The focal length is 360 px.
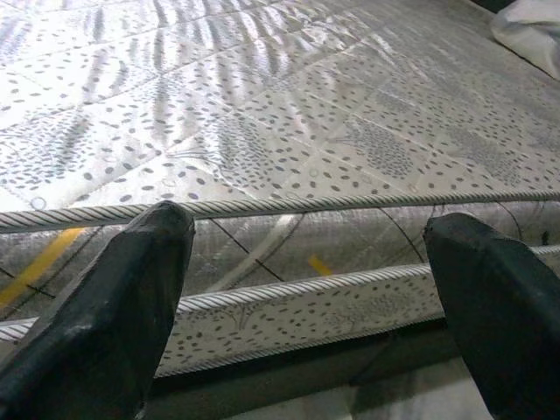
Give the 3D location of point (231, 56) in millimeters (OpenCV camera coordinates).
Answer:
(-65, -196, 466)

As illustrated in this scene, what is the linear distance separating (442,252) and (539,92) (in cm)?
77.9

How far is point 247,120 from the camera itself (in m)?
0.36

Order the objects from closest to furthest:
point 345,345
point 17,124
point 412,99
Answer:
point 17,124, point 345,345, point 412,99

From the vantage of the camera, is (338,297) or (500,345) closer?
(500,345)

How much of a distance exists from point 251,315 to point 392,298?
0.506 feet

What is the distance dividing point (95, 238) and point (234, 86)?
24.7 cm

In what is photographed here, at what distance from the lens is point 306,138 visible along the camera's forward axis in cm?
36.1

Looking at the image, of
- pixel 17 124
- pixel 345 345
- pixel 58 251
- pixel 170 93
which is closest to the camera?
pixel 58 251

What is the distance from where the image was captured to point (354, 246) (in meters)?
0.31

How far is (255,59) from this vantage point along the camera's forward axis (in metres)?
0.48

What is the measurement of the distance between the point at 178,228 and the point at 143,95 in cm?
31.1

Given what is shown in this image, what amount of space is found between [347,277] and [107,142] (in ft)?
0.77

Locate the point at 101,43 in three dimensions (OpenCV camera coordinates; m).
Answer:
(-0.210, -0.190, 0.414)

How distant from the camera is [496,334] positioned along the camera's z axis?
0.07 m

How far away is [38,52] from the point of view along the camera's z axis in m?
0.37

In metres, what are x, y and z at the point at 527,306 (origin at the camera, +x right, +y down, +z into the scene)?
(0.043, 0.018, 0.062)

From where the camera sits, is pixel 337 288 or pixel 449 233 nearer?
pixel 449 233

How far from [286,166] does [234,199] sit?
0.07m

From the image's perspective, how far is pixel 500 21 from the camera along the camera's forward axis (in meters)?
0.90

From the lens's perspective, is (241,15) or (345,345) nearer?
(345,345)

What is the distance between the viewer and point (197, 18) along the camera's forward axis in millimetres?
542

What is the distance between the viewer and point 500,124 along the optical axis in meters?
0.51
